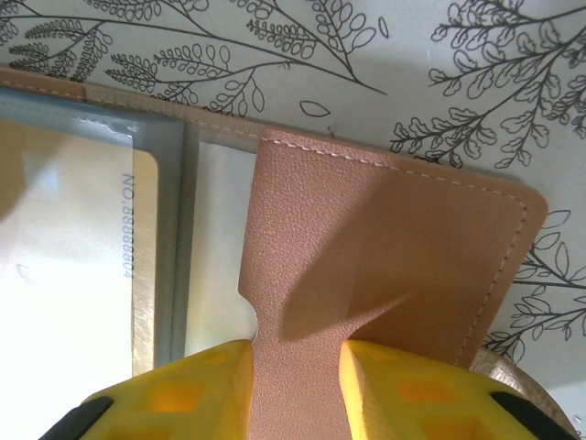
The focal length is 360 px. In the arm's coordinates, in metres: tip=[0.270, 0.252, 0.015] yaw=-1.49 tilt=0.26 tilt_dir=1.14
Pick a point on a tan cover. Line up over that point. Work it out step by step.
Tan cover: pixel (389, 249)
Going straight down, the gripper lands at: (300, 356)
Offset right in the image ≈ 0.021 m
Offset up in the image ≈ 0.032 m
Image right, in the arm's axes = (cos(yaw), sin(yaw)) = (cos(-1.49), sin(-1.49)) = (0.081, -0.997)
Image up, in the arm's axes = (-sin(yaw), cos(yaw)) = (0.997, 0.081)
Move = offset right × image right + offset up × image up = 0.021 × (0.081, -0.997) + 0.032 × (0.997, 0.081) = (0.034, -0.018) m
New position = tip + move = (0.270, 0.252) + (0.034, -0.018) = (0.304, 0.234) m
Length of the move = √(0.034² + (-0.018)²) = 0.038 m
Already lined up (within 0.02 m)? 0.038 ≥ 0.02, so no
